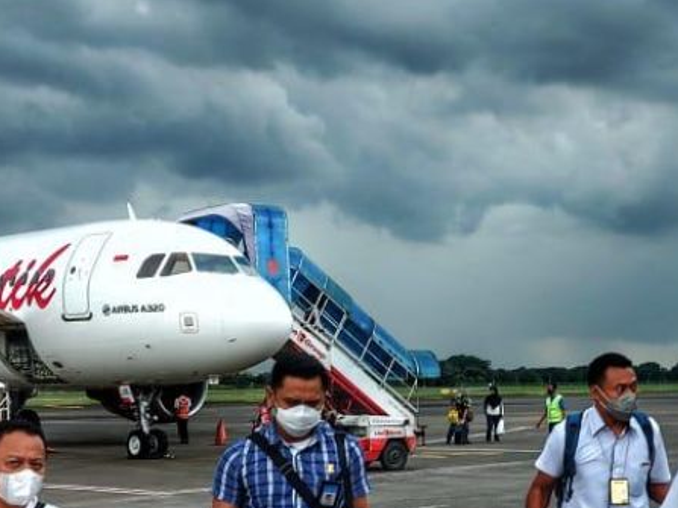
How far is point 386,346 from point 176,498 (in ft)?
33.1

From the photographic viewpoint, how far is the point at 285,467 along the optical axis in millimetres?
4492

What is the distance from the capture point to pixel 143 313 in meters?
20.8

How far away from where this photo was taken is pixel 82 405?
72596mm

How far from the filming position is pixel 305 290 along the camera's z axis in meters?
26.2

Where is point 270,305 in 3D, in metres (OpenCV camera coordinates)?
(-1.10, 0.86, 20.73)

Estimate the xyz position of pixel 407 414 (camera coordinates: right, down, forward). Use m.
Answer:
(1.25, 2.93, 22.71)

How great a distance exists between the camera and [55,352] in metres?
22.2

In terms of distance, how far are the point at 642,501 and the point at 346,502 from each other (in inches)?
56.0

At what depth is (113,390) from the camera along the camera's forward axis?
2638 cm

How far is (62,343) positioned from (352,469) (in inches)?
709

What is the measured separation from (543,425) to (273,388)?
33068 millimetres

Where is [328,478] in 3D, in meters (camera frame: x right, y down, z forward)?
(-0.04, 0.82, 4.56)

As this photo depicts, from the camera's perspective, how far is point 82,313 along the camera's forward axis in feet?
70.5

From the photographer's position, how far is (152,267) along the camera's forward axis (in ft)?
69.1

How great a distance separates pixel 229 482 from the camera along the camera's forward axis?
4.50 metres
